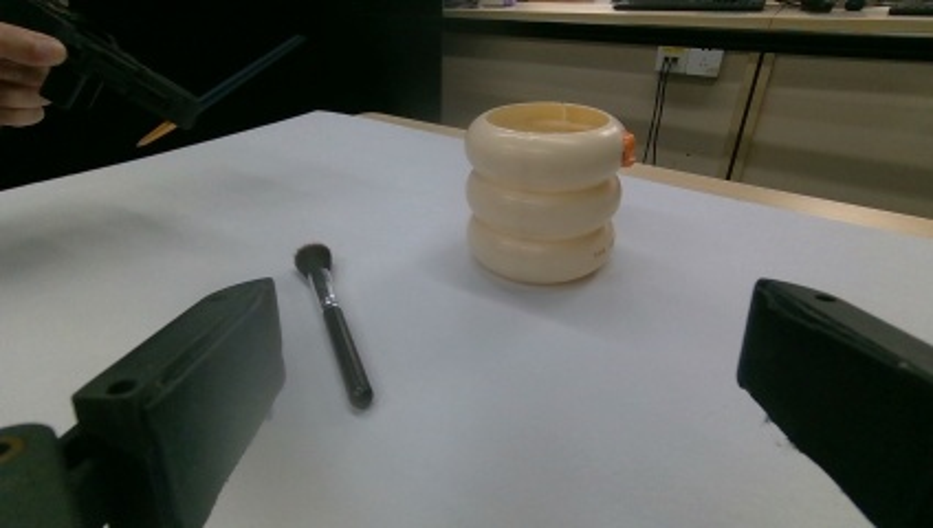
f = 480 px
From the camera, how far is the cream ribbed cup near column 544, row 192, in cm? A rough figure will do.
From where the picture was taken, the cream ribbed cup near column 544, row 192 is about 28 centimetres away.
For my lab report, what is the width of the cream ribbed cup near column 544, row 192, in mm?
The cream ribbed cup near column 544, row 192 has a width of 95 millimetres.
